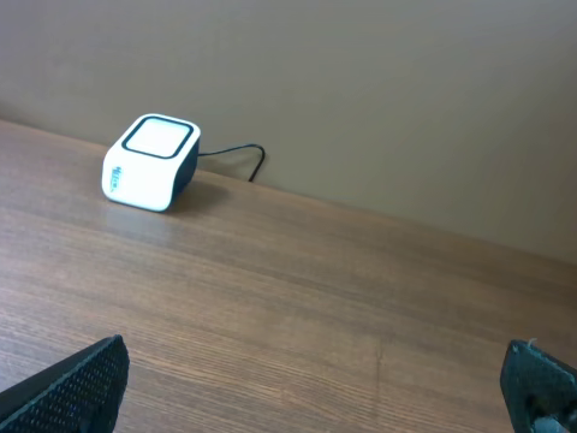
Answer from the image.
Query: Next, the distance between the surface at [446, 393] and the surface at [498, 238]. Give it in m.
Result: 0.370 m
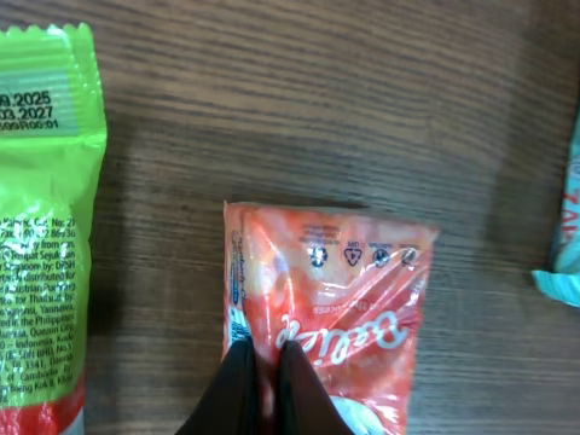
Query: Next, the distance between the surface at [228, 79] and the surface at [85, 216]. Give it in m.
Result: 0.052 m
